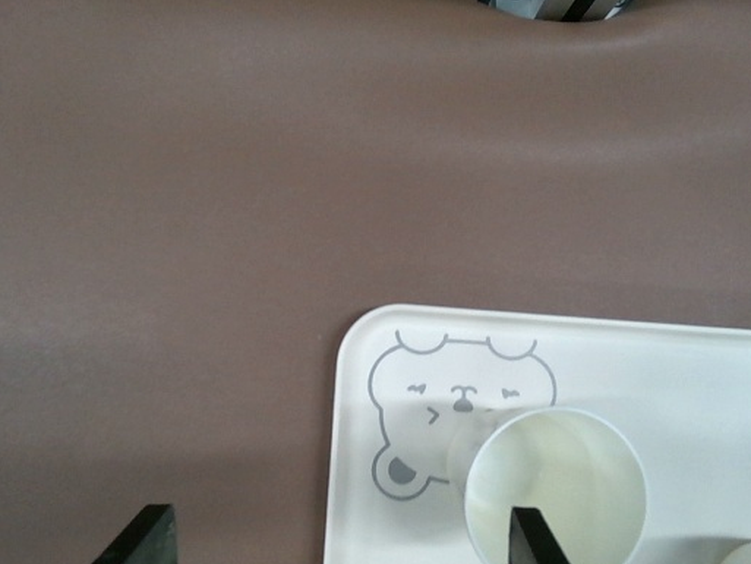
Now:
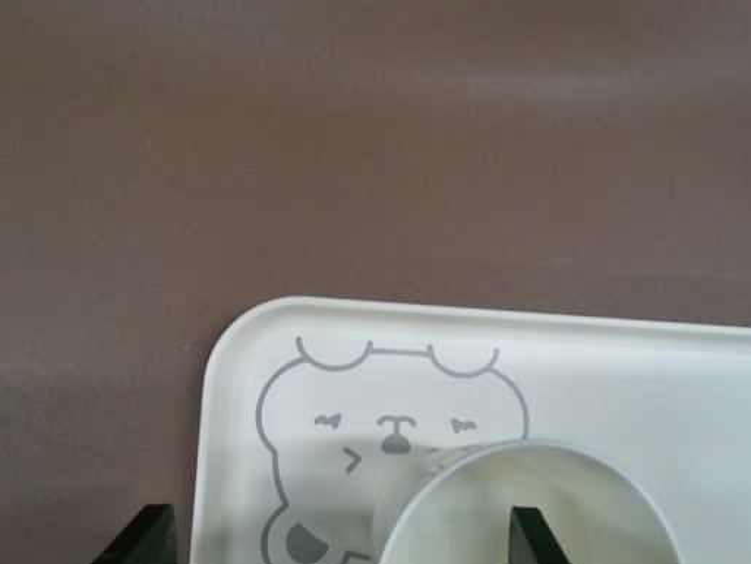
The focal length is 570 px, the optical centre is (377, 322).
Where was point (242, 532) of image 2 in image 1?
[359, 462]
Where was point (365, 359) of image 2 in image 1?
[442, 346]
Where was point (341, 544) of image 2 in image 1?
[425, 471]
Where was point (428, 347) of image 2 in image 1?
[486, 338]
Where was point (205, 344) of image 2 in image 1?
[335, 335]
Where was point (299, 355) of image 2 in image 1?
[397, 343]
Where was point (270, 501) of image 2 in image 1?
[377, 442]
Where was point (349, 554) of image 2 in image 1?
[430, 478]
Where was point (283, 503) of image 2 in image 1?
[386, 443]
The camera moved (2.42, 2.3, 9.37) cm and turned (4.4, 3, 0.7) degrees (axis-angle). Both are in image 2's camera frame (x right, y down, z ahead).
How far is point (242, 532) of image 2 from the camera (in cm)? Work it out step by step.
Match in image 1: (359, 462)
Lens distortion: small
Without the rotation = (359, 462) rotated by (-4.4, -3, -0.7) degrees = (330, 510)
Shift in x = 330 − 242 = 88 px
Pixels from centre = 330 − 377 = -47 px
Depth = (focal length × move right − pixels from centre × move ahead) ÷ shift = (570 × 2.42 − (-47) × 9.37) ÷ 88 = (1379.4 − (-440.39)) ÷ 88 = 1819.79 ÷ 88 = 20.7 cm
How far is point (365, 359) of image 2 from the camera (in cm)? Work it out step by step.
Match in image 1: (442, 346)
Lens distortion: small
Without the rotation = (442, 346) rotated by (-4.4, -3, -0.7) degrees = (413, 389)
Shift in x = 413 − 365 = 48 px
Pixels from centre = 413 − 377 = 36 px
Depth = (focal length × move right − pixels from centre × move ahead) ÷ shift = (570 × 2.42 − 36 × 9.37) ÷ 48 = (1379.4 − 337.32) ÷ 48 = 1042.08 ÷ 48 = 21.7 cm
